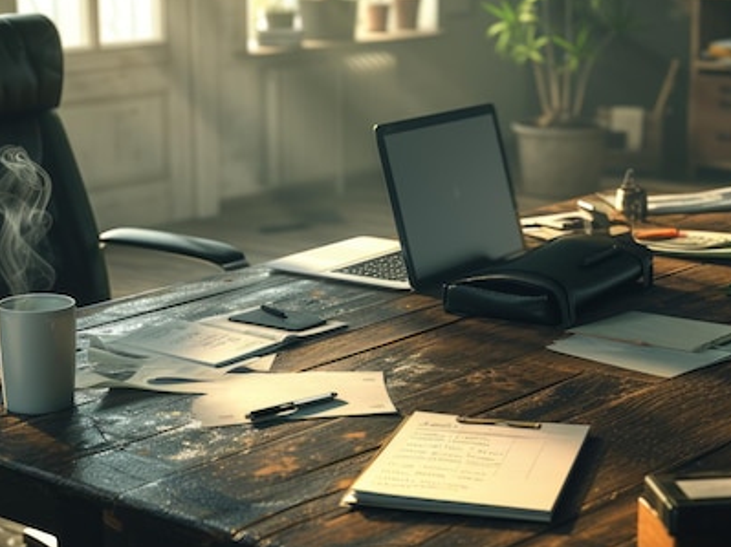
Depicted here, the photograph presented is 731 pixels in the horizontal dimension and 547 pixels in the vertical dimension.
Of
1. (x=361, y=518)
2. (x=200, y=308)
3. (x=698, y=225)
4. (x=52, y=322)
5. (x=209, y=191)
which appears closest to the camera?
(x=361, y=518)

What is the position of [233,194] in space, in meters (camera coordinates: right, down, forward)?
(-0.58, -0.34, 6.96)

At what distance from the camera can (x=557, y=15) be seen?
8.39 m

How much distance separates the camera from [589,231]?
3072mm

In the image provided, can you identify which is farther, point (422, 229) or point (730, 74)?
point (730, 74)

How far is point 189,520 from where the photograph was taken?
5.37 ft

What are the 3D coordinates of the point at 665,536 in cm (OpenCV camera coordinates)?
(28, 24, 146)

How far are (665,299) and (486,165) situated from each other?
0.42 m

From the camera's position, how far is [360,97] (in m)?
7.46

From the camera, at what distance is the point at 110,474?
1773 mm

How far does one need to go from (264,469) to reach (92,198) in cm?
455

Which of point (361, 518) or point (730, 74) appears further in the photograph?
point (730, 74)

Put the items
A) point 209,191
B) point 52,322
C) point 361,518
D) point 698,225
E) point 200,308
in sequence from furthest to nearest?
point 209,191, point 698,225, point 200,308, point 52,322, point 361,518

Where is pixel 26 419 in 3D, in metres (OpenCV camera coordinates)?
(-0.42, 0.18, 1.97)

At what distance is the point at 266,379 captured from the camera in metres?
2.13

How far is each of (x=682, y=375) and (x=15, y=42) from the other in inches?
64.7

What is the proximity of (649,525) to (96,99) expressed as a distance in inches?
195

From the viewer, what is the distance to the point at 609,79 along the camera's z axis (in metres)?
8.30

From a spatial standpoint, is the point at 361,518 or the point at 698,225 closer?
the point at 361,518

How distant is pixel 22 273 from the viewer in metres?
2.84

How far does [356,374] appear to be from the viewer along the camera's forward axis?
2.16 metres

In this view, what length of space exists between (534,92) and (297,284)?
598 centimetres

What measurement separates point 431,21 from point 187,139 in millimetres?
1736
